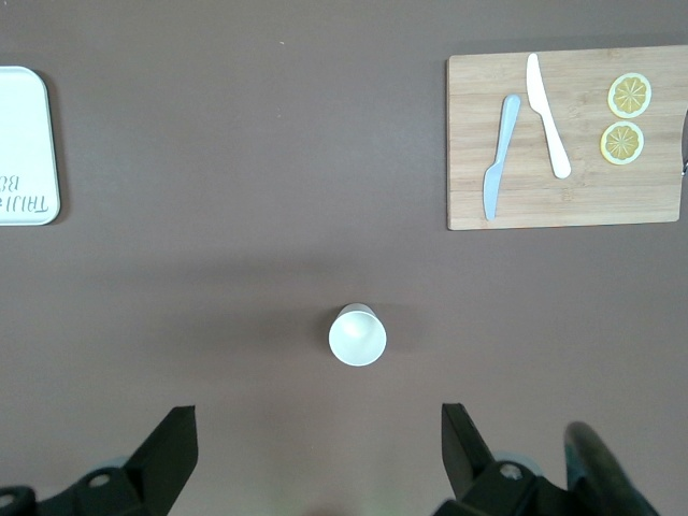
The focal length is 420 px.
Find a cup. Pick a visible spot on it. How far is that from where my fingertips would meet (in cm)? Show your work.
Where the fingertips would meet: pixel (318, 411), depth ≈ 16.4 cm
Cup: pixel (357, 332), depth ≈ 57.8 cm
Ahead = object depth - fingertip depth = 57.8 - 16.4 = 41.4 cm
Right of the fingertips ≈ 2.6 cm
Down from the fingertips ≈ 4.2 cm
Straight-line distance = √(ahead² + right² + down²) = √(41.4² + 2.6² + 4.2²) = 41.7 cm
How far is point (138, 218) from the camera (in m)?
0.614
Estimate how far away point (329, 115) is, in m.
0.588
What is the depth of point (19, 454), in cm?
67.7
